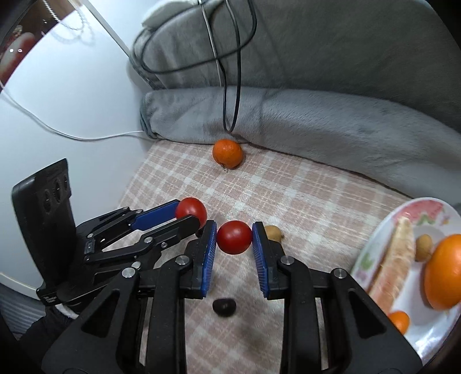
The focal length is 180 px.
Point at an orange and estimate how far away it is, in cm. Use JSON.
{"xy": [228, 153], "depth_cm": 22.2}
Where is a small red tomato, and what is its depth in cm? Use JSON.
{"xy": [234, 236], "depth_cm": 11.6}
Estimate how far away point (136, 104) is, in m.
0.327
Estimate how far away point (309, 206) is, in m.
0.178
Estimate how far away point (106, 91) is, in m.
0.261
